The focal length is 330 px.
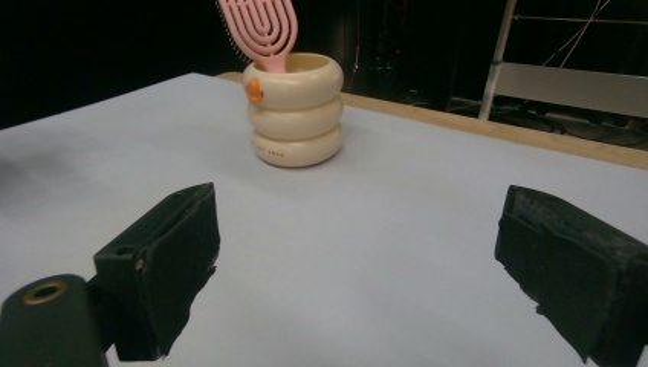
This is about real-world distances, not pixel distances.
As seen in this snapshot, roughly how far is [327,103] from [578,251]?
0.283 meters

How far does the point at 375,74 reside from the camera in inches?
71.40

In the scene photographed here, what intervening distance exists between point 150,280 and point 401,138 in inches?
14.63

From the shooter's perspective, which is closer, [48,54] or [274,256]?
[274,256]

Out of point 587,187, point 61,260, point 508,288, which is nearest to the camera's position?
point 508,288

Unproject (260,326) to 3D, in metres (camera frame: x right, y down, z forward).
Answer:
(-0.038, 0.088, 0.202)

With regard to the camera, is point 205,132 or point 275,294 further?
point 205,132

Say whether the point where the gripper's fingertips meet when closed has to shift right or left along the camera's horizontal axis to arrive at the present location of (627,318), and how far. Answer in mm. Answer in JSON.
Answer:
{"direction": "right", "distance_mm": 44}

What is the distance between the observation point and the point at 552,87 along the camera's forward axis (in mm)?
1424

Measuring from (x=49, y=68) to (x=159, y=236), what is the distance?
932 millimetres

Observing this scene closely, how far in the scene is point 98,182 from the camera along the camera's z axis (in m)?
0.343

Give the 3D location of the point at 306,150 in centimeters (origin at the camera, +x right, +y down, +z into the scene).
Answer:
(-1.7, -3.3, 33.7)

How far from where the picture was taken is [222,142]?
0.408 meters

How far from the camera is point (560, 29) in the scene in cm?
149.5

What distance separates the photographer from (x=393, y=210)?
289mm

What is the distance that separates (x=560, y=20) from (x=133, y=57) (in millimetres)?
1694

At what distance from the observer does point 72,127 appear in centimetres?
46.7

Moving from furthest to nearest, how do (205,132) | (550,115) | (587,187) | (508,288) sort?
(550,115), (205,132), (587,187), (508,288)

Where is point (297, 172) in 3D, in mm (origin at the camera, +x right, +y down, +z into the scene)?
(-27, -12, 347)

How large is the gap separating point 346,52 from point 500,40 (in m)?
0.684

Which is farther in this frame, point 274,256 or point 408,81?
point 408,81

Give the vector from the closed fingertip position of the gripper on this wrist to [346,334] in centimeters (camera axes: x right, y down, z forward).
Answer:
(0.5, 8.3, 8.4)

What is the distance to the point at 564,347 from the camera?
0.184 m

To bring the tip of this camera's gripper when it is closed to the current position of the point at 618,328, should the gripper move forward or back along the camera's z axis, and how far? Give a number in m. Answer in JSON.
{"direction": "back", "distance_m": 0.055}

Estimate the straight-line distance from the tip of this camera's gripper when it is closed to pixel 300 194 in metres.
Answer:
0.202

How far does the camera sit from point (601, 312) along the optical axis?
0.193 feet

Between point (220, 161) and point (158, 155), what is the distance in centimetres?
8.2
